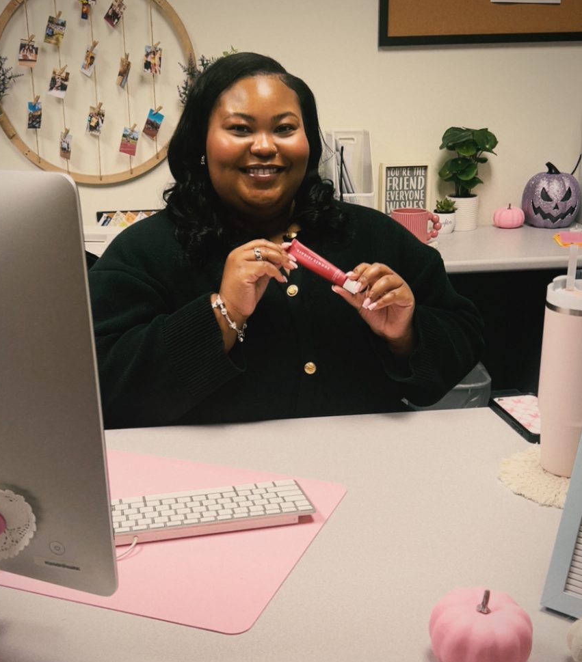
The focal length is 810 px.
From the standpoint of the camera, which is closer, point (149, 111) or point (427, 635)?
point (427, 635)

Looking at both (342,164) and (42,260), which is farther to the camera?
(342,164)

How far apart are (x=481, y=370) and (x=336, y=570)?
4.92ft

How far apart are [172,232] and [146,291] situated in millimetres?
158

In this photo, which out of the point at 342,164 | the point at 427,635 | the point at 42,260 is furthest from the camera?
the point at 342,164

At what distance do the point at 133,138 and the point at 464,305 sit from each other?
1.54m

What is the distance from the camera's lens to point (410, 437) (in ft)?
4.18

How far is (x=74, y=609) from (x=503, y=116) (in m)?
2.43

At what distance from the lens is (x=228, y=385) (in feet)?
4.92

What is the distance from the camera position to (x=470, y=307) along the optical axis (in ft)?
5.28

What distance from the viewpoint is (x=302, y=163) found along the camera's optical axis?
1.56 m

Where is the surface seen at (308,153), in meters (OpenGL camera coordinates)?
(0.04, 0.35, -1.61)

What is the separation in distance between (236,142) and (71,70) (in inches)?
54.6

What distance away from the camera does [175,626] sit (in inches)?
33.6

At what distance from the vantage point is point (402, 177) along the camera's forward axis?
281cm

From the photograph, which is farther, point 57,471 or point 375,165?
point 375,165

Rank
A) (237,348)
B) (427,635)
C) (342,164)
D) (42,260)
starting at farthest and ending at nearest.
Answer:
(342,164), (237,348), (427,635), (42,260)

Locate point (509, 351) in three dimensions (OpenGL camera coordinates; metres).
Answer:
(0.81, -0.08, -3.02)

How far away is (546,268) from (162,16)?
1.47 m

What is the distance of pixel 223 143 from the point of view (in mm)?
1525

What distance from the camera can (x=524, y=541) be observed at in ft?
3.24

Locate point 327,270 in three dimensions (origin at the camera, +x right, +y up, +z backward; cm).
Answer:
(6, 10, -131)

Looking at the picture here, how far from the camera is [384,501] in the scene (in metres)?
1.08
